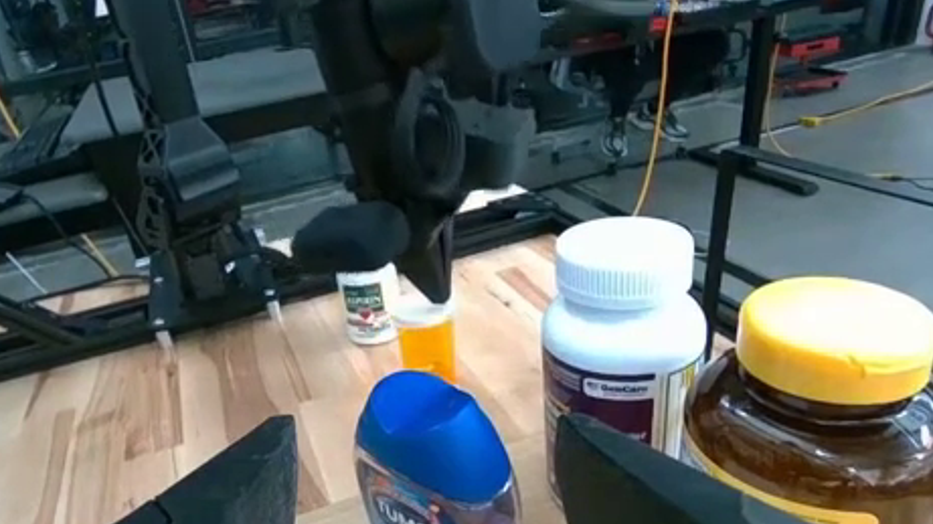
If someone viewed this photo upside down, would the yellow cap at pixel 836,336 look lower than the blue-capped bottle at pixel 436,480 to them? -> yes
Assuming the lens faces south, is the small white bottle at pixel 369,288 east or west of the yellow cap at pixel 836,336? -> east
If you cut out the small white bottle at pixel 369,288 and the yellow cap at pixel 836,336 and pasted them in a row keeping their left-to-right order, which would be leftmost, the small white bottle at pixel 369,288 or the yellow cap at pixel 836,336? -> the small white bottle
